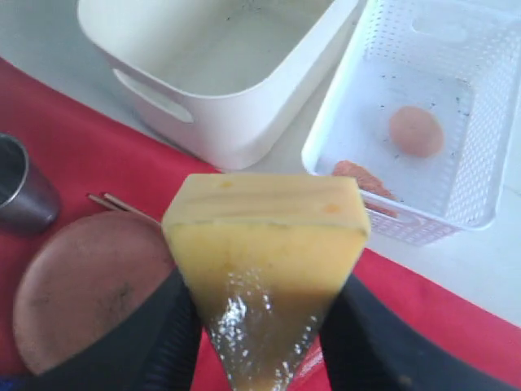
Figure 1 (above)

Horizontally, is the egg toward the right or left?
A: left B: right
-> B
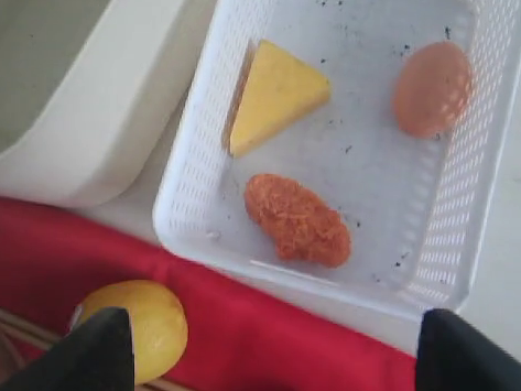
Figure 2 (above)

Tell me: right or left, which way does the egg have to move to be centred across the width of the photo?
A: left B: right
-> A
